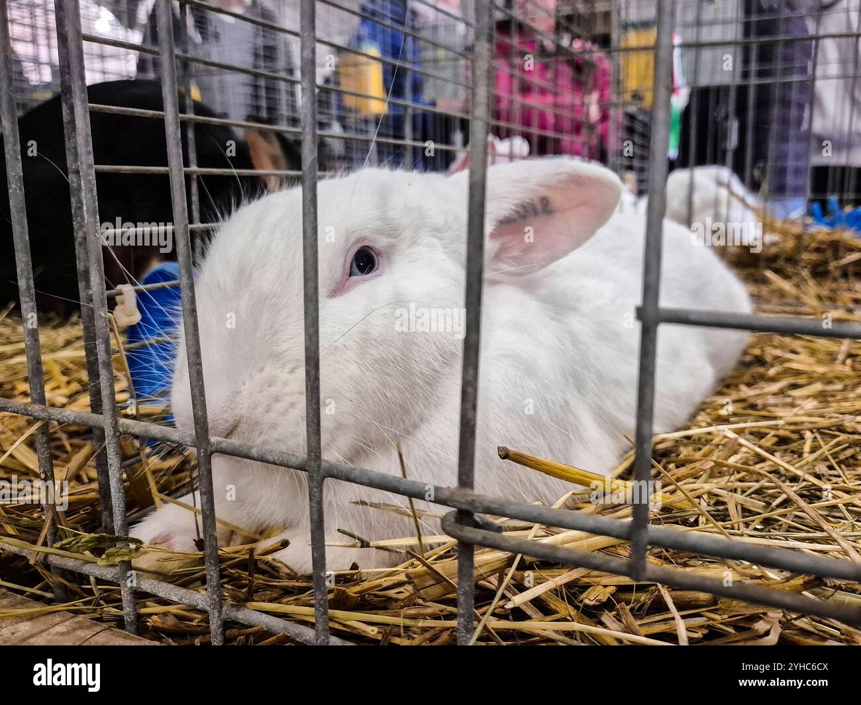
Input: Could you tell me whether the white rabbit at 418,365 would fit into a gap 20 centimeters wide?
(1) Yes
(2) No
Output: (1) Yes
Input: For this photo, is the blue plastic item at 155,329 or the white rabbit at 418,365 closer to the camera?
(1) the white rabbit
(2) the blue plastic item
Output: (1) the white rabbit
